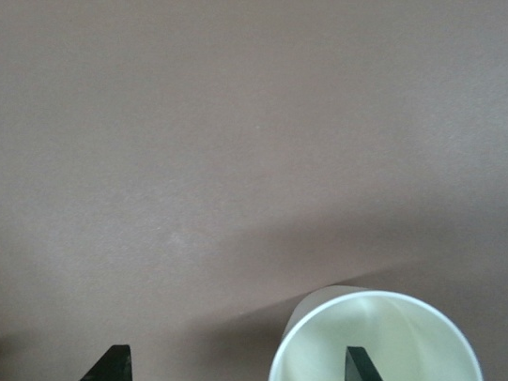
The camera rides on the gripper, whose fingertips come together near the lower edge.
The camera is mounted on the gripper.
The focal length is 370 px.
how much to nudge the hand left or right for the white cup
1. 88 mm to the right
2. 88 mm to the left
1
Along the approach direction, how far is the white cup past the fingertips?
11 mm
